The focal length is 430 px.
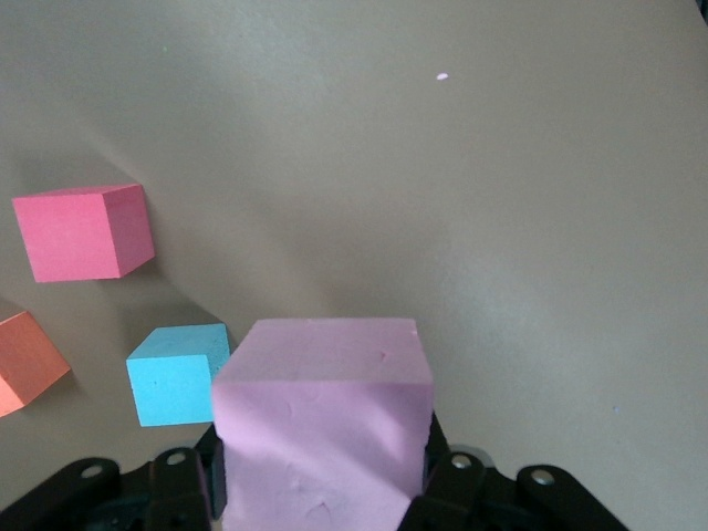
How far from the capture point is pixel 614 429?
0.429 meters

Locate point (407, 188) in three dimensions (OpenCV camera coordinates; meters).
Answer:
(0.041, -0.067, 0.351)

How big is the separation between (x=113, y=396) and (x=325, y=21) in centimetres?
36.8

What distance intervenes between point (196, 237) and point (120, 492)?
0.270 m

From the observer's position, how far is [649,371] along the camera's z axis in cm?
41.2

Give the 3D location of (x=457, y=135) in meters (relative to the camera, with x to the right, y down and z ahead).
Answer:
(0.080, -0.108, 0.342)

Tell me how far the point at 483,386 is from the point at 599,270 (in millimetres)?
148

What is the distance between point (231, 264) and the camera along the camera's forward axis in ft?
1.186

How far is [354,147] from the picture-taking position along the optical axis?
1.117ft

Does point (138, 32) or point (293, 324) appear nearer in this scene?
point (293, 324)

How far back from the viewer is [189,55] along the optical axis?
0.316 metres

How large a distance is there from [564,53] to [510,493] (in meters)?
0.338

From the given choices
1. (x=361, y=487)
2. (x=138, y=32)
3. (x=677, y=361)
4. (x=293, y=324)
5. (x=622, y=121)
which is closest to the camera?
(x=361, y=487)

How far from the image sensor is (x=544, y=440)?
1.404ft

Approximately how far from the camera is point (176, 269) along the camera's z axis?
14.18 inches

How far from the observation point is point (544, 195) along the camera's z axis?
0.359 metres

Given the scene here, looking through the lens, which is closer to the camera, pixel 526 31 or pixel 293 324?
pixel 293 324

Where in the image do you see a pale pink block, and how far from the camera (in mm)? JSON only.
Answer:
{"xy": [322, 425], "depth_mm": 121}
